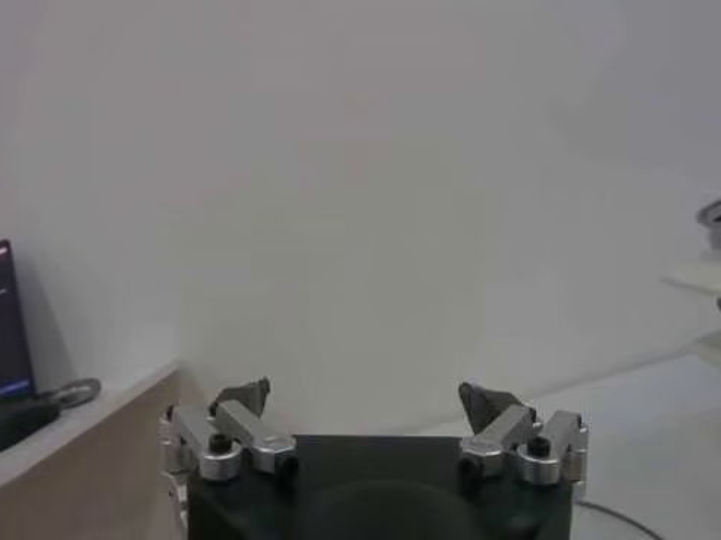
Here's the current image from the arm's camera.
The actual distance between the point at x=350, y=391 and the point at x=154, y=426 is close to 32 centimetres.
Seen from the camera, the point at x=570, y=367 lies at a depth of 66 centimetres.
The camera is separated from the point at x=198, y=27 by 67 centimetres.
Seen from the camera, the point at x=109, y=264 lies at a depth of 73 centimetres.
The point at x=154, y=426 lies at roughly 75 centimetres from the camera.
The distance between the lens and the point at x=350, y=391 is 71 centimetres.
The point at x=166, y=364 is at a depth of 72 centimetres.
